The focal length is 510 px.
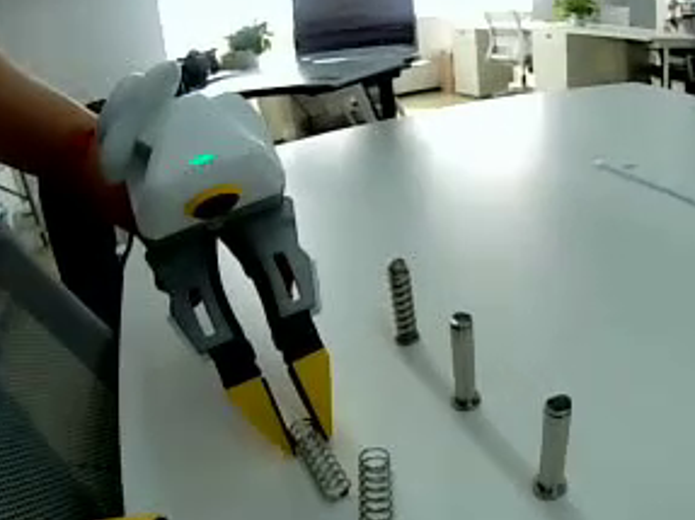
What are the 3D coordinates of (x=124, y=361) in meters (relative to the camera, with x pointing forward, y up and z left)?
(0.372, -0.077, 0.177)

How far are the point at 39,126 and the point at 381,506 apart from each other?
31.3 cm

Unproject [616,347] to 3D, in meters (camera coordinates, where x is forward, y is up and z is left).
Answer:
(0.293, -0.055, -0.171)

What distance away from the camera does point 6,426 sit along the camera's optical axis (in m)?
0.246

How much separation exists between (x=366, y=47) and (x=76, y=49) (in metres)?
3.612

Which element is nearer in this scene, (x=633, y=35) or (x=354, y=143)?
(x=354, y=143)

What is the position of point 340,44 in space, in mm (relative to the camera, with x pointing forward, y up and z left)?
(1063, 474, 27)

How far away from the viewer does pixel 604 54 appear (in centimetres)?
358.1

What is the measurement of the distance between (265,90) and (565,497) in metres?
0.874

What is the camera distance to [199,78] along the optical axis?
2679 millimetres

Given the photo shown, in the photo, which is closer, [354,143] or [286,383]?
[286,383]

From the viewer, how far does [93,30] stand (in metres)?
3.516

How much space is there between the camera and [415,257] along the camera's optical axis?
1.455 feet

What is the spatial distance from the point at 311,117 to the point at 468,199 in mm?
2162

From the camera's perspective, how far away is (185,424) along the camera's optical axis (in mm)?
300

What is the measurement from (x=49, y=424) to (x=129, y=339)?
0.399 feet

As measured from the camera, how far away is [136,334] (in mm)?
403

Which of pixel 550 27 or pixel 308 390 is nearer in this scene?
pixel 308 390

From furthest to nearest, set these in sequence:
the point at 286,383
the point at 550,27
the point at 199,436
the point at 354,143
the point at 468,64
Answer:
1. the point at 468,64
2. the point at 550,27
3. the point at 354,143
4. the point at 286,383
5. the point at 199,436

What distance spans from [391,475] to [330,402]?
0.052 m

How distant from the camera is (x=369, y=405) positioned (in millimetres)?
292

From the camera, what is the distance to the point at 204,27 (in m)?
3.823

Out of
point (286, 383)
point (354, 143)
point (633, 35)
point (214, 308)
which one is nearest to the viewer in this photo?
point (214, 308)
